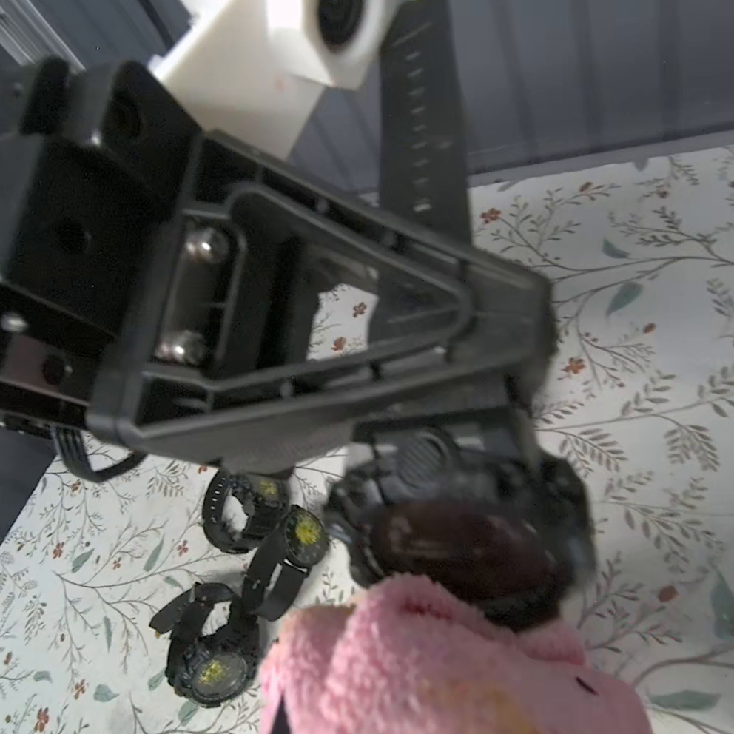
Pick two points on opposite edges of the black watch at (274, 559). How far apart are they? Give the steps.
Physical span ~ 4.3 cm
Endpoints: (258, 548), (304, 580)
Span in pixels = sqrt((304 - 258)**2 + (580 - 548)**2) = 56 px
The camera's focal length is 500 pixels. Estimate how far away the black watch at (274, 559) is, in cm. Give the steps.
Depth = focal length * physical span / span in pixels = 500 * 4.3 / 56 = 38.4 cm
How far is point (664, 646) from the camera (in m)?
0.253
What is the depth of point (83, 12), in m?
0.594
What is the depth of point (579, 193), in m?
0.430
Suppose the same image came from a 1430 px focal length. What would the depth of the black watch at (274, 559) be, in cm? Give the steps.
Depth = focal length * physical span / span in pixels = 1430 * 4.3 / 56 = 109.8 cm
